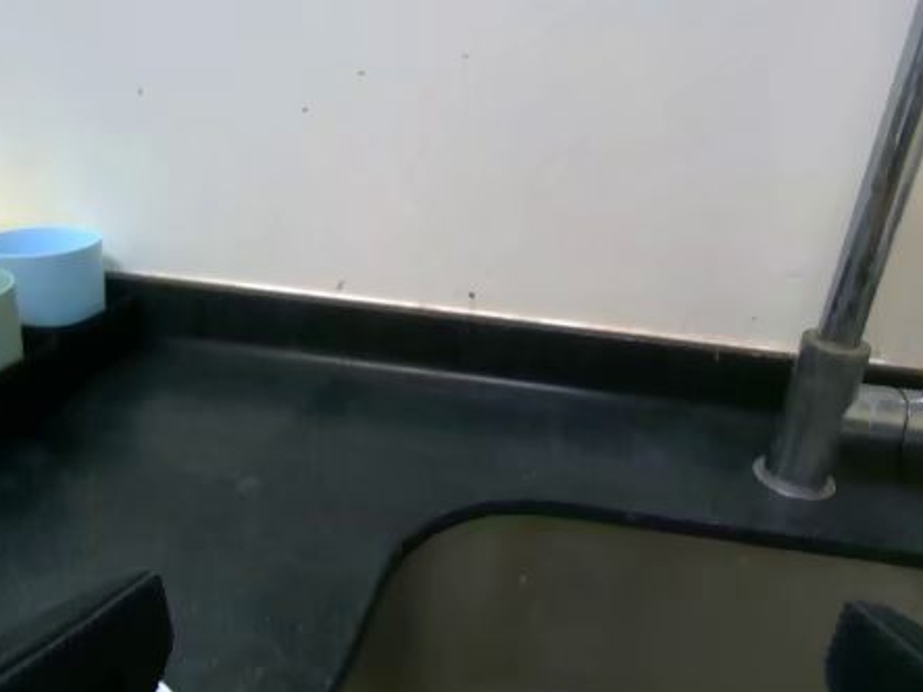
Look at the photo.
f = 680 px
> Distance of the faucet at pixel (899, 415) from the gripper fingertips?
37cm
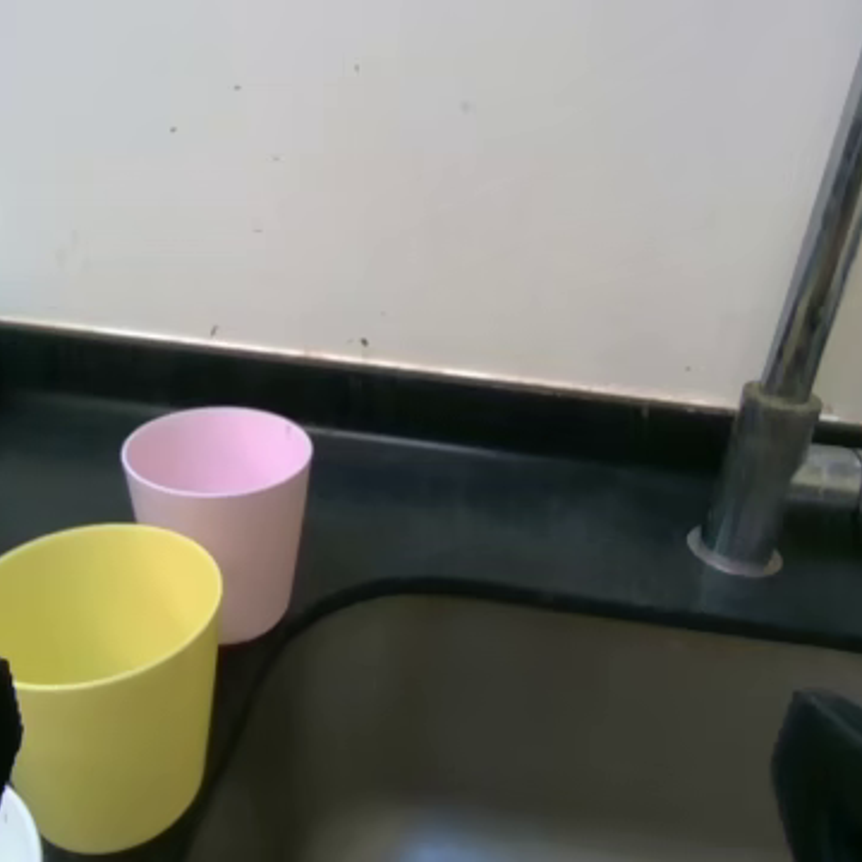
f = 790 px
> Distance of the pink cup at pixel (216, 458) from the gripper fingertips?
27cm
